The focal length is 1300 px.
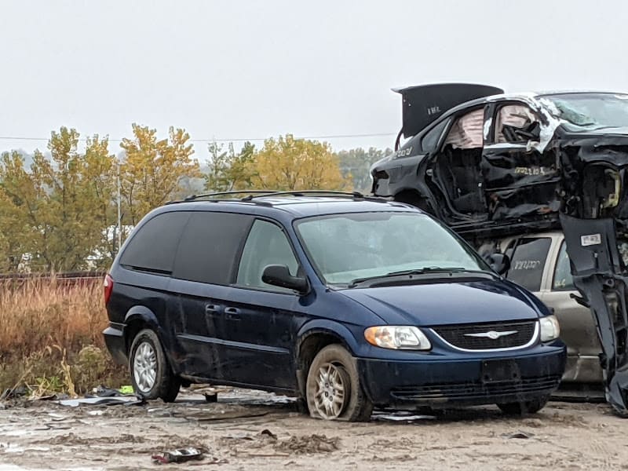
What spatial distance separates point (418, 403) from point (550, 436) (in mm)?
1009

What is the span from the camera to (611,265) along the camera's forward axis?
10398mm

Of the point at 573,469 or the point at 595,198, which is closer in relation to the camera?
the point at 573,469

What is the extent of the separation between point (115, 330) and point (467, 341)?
4152mm

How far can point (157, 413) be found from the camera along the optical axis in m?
10.7

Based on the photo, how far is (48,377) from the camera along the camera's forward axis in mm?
14047

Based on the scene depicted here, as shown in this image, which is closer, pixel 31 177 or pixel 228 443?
pixel 228 443

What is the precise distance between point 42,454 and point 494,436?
2882mm

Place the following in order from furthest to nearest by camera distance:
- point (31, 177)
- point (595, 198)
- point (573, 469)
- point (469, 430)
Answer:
point (31, 177)
point (595, 198)
point (469, 430)
point (573, 469)

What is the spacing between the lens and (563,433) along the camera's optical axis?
853cm

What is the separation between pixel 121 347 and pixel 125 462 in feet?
14.7

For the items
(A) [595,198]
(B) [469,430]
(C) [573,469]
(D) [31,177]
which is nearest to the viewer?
(C) [573,469]

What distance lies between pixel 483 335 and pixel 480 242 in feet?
13.0

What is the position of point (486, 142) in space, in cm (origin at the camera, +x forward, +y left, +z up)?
(1317, -175, 94)

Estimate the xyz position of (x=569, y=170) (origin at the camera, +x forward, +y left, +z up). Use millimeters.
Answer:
(11383, -2239, 567)

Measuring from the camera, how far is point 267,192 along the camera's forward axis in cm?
1202

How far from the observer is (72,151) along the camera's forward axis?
60.4 meters

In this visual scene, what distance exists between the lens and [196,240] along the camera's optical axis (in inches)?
445

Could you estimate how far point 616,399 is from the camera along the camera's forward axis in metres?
9.67

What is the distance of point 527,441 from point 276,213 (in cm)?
330

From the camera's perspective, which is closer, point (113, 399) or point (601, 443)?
point (601, 443)

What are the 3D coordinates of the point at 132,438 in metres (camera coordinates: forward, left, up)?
(8.60, 1.20, -1.34)

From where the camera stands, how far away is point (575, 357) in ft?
34.5
